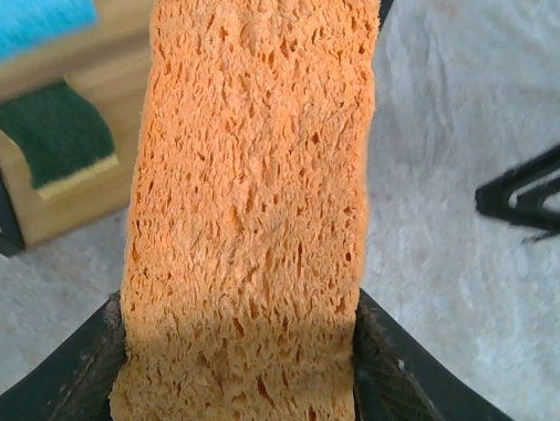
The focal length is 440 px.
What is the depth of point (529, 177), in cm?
19.7
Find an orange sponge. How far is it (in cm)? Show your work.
Pixel: (250, 170)
Edges: (134, 176), (365, 190)
Span in pixels = sqrt((365 - 134)**2 + (190 - 176)**2) = 231 px
True span ~ 4.4 cm
Depth = focal length * true span / span in pixels = 440 * 4.4 / 231 = 8.4 cm
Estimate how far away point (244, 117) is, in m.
0.082
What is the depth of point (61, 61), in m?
0.188
